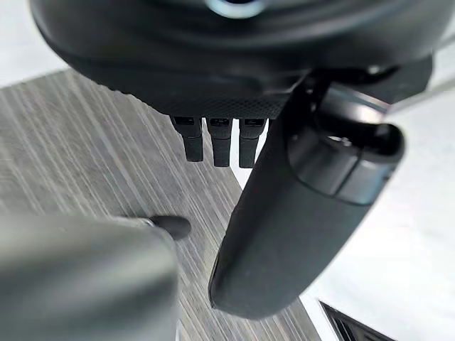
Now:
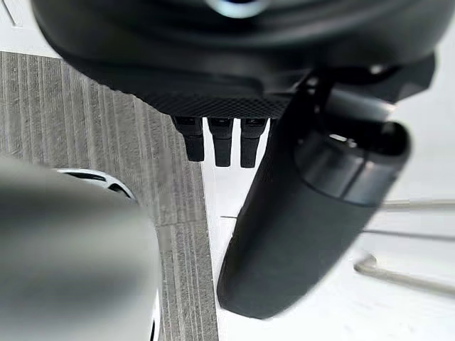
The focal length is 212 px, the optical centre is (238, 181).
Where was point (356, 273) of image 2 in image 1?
hidden
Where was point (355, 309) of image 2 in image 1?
hidden
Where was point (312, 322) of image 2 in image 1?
hidden
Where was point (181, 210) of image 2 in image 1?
[208, 173]
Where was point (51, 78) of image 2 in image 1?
[47, 96]
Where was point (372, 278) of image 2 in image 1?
hidden
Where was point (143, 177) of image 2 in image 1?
[163, 155]
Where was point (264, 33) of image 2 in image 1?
on the gripper
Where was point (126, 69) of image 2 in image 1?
on the gripper
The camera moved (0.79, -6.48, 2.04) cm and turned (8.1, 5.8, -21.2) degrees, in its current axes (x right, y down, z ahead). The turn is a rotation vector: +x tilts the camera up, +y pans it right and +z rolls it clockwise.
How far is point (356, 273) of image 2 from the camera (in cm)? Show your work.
Same point in image 1: hidden, so can't triangulate
Depth by eye: about 23.2 cm
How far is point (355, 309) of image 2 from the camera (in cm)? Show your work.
Same point in image 1: hidden, so can't triangulate
Depth by eye: about 23.6 cm
